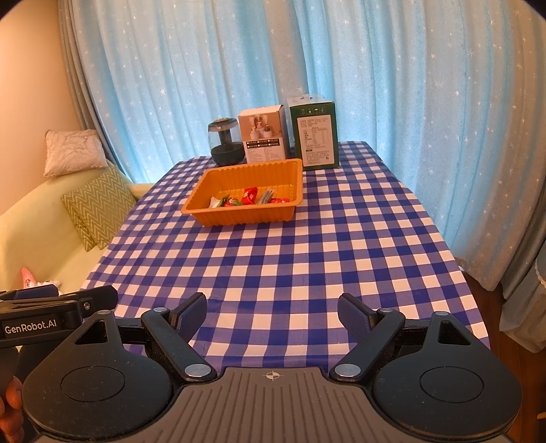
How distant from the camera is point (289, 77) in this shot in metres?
0.82

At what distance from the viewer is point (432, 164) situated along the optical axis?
88.3 cm

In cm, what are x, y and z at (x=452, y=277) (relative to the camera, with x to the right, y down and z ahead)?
(31.2, 7.2, 35.9)

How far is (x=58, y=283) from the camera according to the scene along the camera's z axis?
3.344 feet

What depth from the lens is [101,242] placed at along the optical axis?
121.7 cm

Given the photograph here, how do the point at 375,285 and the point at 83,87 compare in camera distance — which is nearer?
the point at 375,285

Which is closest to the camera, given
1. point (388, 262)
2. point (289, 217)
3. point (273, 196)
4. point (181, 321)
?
point (181, 321)

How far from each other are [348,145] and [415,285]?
2.223ft

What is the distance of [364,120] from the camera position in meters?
0.88

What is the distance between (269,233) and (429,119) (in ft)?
2.63

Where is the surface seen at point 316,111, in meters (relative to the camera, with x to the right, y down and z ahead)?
(0.122, -0.343, 0.643)

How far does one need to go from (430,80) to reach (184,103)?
1.11 metres

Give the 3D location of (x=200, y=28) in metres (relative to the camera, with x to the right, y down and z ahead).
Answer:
(-0.317, -0.915, 0.817)

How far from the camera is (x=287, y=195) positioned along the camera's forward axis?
0.65m

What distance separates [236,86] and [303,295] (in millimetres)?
960

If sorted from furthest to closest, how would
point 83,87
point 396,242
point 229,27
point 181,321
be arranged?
point 83,87 > point 229,27 > point 396,242 > point 181,321

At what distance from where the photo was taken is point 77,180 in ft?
3.88

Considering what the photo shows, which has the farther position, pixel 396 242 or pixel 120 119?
pixel 120 119

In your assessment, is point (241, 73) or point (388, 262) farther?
point (241, 73)

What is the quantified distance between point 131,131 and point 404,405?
1699 millimetres

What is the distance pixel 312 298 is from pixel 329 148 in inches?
19.09

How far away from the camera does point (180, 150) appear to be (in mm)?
1293

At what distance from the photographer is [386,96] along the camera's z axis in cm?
83.3
